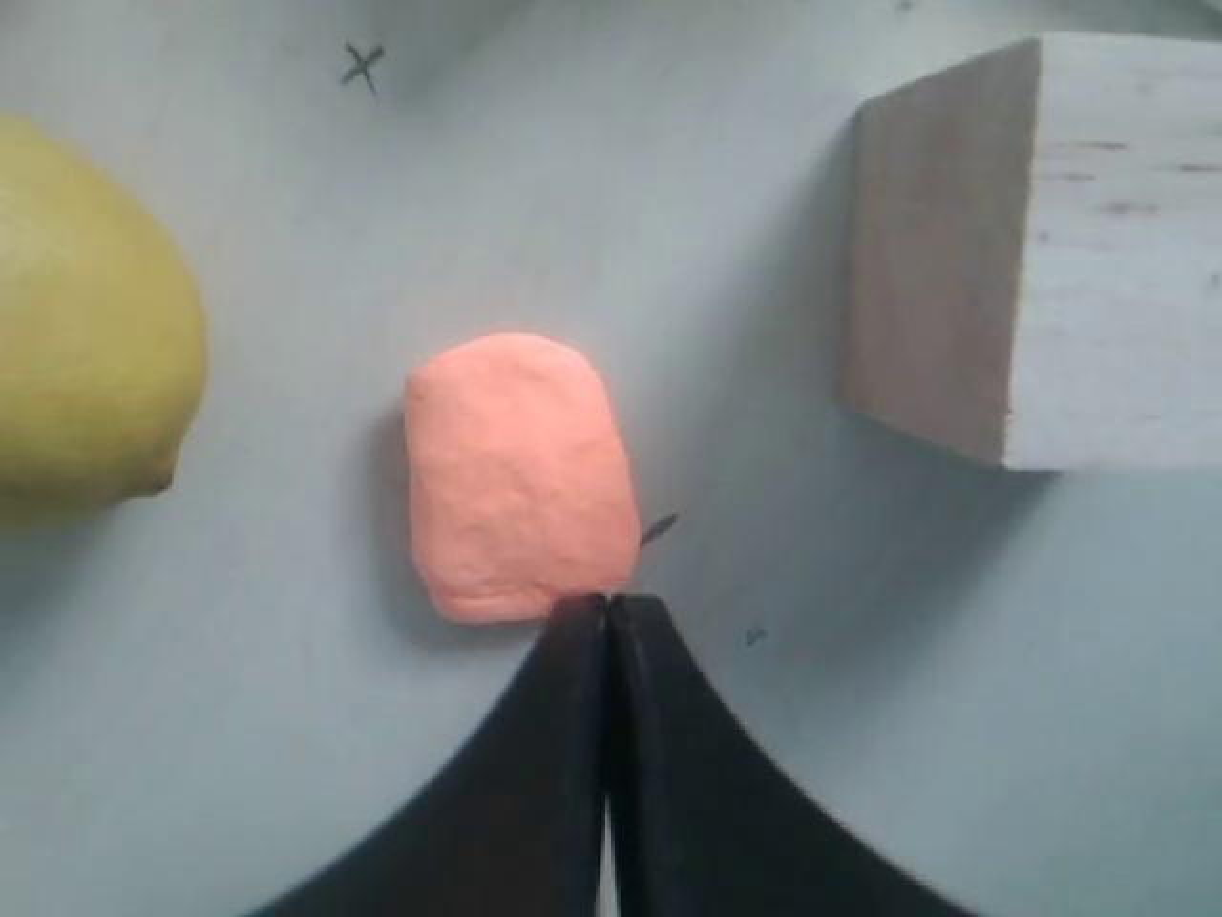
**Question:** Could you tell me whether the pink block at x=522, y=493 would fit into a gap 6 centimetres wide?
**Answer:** yep

